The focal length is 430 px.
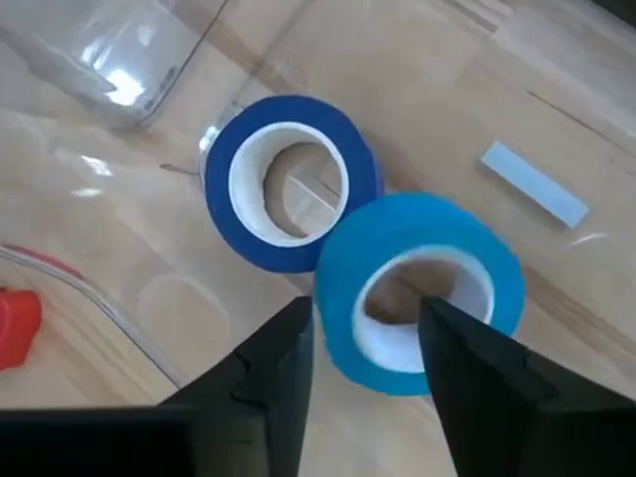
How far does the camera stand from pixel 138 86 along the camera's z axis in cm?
19.5

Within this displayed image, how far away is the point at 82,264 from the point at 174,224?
2.05 inches

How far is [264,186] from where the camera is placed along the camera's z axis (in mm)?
178

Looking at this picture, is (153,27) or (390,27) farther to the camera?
(153,27)

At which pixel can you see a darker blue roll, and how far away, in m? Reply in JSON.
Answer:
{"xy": [286, 182], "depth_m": 0.177}

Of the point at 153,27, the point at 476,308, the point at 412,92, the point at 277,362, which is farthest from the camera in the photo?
the point at 153,27

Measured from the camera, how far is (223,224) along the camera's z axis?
0.506 feet

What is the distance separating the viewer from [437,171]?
0.525 feet

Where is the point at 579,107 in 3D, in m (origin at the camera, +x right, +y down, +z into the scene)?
(0.091, -0.046, 0.147)

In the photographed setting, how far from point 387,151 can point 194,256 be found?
0.093 m

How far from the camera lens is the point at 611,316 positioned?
5.74 inches

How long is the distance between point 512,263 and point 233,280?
111 millimetres

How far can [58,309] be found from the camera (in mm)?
208

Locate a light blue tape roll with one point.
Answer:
[419, 294]

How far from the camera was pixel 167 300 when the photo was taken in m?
0.193

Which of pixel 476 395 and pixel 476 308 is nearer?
pixel 476 395

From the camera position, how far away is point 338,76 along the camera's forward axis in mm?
170

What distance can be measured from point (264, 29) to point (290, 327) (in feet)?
0.460

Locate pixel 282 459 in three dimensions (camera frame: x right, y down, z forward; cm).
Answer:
(-0.6, 3.6, 7.1)
